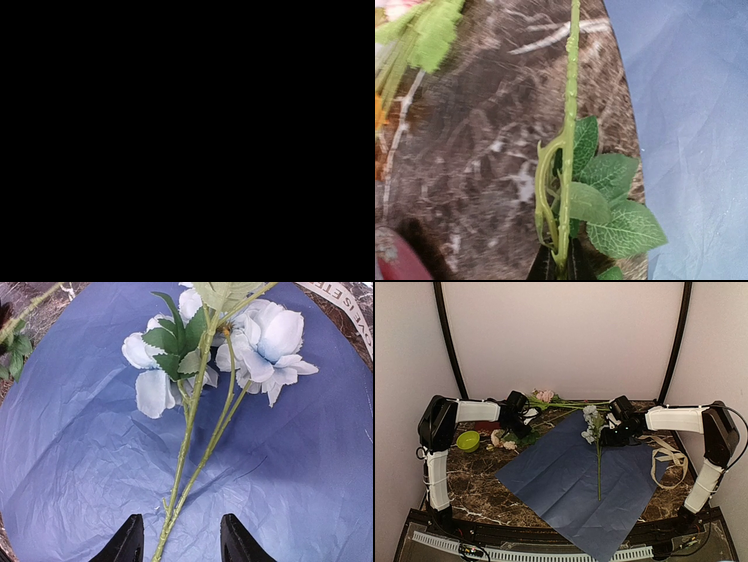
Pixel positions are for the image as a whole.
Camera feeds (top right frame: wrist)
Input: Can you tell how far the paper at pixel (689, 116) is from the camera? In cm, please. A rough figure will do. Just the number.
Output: 10
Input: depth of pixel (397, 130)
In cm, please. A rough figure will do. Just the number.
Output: 17
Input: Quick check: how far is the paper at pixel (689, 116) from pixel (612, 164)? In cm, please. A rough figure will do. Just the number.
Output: 6
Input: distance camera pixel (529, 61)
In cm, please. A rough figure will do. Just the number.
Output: 13
